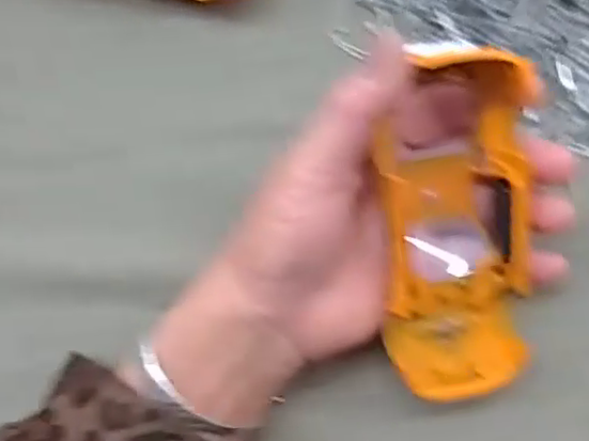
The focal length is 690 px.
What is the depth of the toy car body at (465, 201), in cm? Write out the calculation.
Edge pixels: (458, 43), (445, 401)
Real span ≈ 13.8 cm
Apparent span = √((458 - 445)² + (401 - 43)²) = 358 px
Depth = focal length · real span / apparent span = 690 · 13.8 / 358 = 26.6 cm
